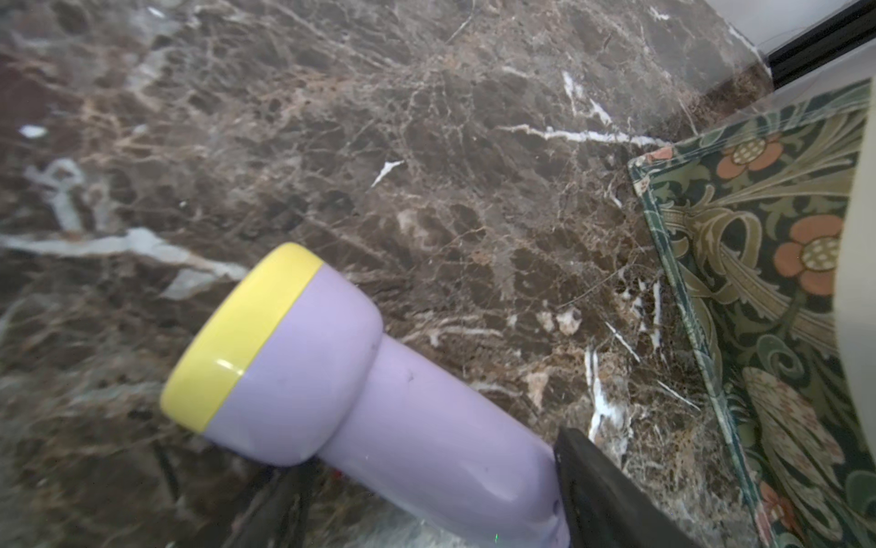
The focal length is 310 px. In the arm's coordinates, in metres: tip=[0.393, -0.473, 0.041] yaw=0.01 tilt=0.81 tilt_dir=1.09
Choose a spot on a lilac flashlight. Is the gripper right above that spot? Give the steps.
Lilac flashlight: at (378, 403)
Spot straight below the gripper: (434, 447)
Offset right in the image ≈ -0.023 m
Offset up in the image ≈ 0.016 m
Image right, in the arm's axes = (cos(yaw), sin(yaw)) = (cos(0.01), sin(0.01)) = (1.000, 0.010)
Image up, in the arm's axes = (-sin(yaw), cos(yaw)) = (-0.010, 1.000)
Move = offset right × image right + offset up × image up = -0.023 × (1.000, 0.010) + 0.016 × (-0.010, 1.000) = (-0.023, 0.016) m
New position = tip + move = (0.393, -0.473) + (-0.023, 0.016) = (0.370, -0.457) m
Distance to move = √((-0.023)² + 0.016²) = 0.028 m
Lined up (within 0.02 m)? 0.028 ≥ 0.02, so no
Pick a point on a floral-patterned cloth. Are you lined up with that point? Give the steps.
Floral-patterned cloth: at (758, 237)
Spot straight below the gripper: (434, 447)
Offset right in the image ≈ 0.164 m
Offset up in the image ≈ 0.078 m
Image right, in the arm's axes = (cos(yaw), sin(yaw)) = (cos(0.01), sin(0.01)) = (1.000, 0.010)
Image up, in the arm's axes = (-sin(yaw), cos(yaw)) = (-0.010, 1.000)
Move = offset right × image right + offset up × image up = 0.164 × (1.000, 0.010) + 0.078 × (-0.010, 1.000) = (0.163, 0.080) m
New position = tip + move = (0.393, -0.473) + (0.163, 0.080) = (0.556, -0.393) m
Distance to move = √(0.163² + 0.080²) = 0.182 m
Lined up (within 0.02 m)? 0.182 ≥ 0.02, so no
